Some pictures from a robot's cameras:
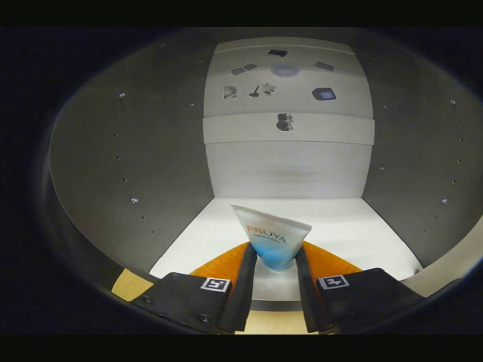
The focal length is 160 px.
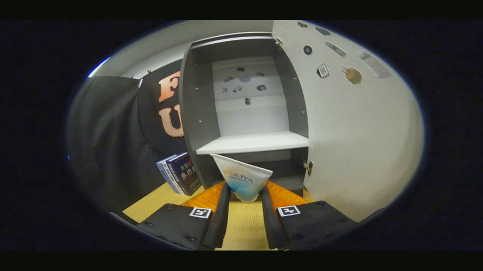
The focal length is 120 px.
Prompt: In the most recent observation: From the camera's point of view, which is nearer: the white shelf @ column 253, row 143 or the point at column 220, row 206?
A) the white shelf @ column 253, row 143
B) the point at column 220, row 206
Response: B

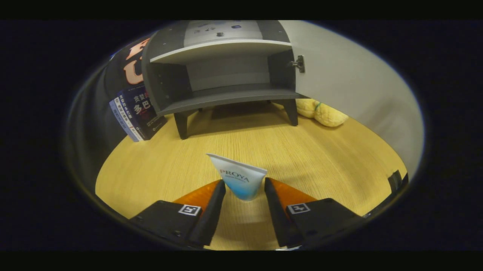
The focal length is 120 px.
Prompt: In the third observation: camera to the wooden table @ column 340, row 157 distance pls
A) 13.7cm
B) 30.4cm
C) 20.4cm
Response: C

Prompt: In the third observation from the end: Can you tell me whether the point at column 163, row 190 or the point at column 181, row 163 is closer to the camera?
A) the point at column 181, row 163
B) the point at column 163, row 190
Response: B

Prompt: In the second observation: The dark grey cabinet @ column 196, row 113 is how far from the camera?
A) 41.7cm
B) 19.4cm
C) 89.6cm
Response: A

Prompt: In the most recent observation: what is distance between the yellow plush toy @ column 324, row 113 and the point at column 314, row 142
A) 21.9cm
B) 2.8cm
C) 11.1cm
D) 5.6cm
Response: C

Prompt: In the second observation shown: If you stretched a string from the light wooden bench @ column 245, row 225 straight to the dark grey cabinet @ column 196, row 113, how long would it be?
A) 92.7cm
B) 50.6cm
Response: B

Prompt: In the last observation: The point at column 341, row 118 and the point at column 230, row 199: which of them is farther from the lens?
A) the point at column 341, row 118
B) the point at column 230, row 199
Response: A

